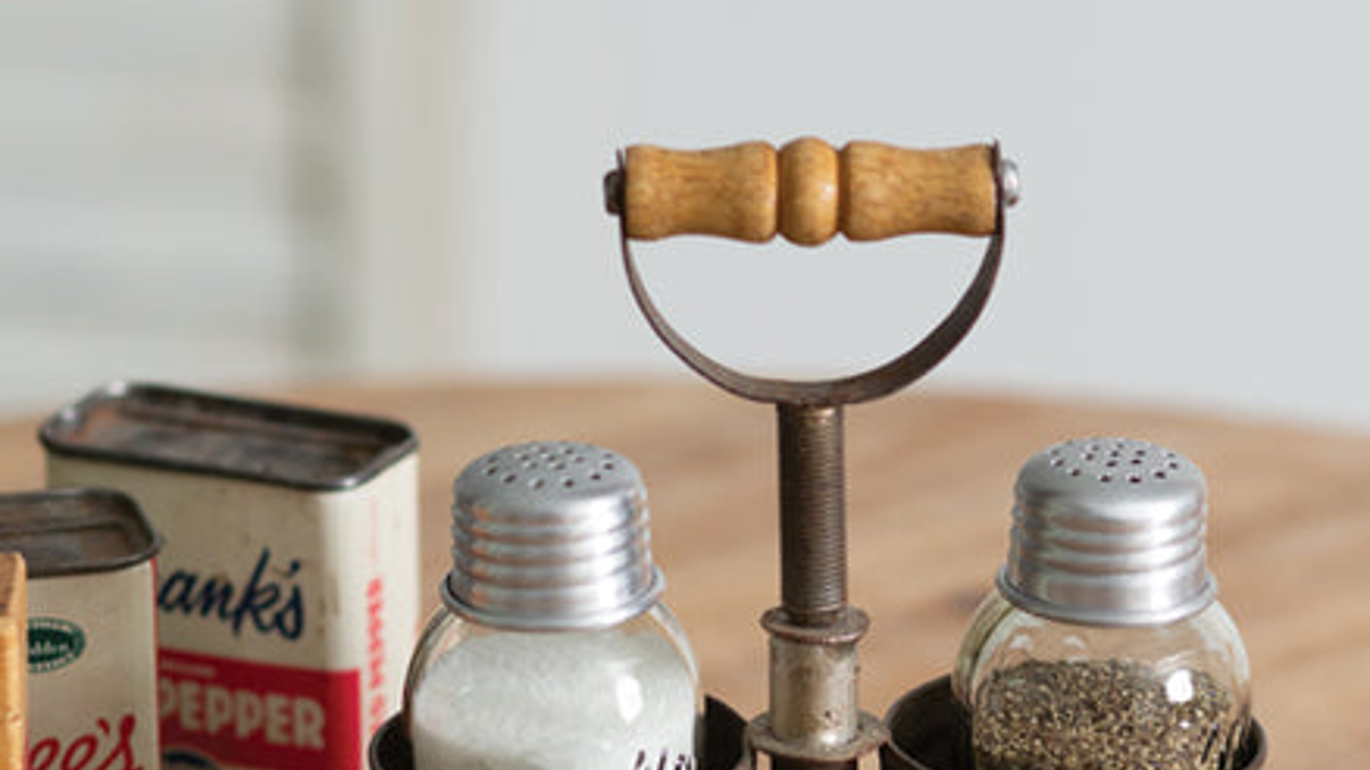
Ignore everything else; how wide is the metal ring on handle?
59 millimetres
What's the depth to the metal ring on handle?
754 millimetres
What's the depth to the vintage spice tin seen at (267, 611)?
854 millimetres
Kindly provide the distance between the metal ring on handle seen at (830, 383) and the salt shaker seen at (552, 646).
69 millimetres
